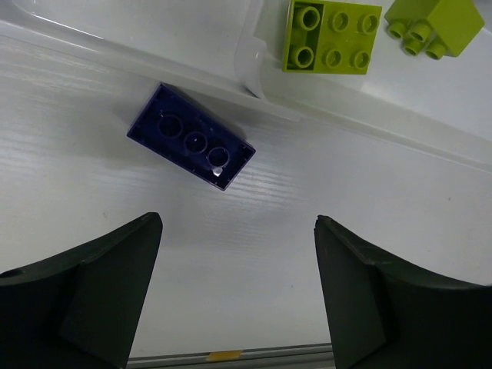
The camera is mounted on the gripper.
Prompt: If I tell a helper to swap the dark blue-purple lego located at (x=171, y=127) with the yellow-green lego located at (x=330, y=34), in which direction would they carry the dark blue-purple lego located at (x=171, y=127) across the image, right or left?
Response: Right.

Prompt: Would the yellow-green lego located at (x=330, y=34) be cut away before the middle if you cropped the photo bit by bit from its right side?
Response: Yes.

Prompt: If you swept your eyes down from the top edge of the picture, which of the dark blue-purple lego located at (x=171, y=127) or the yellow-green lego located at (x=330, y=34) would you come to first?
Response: The yellow-green lego.

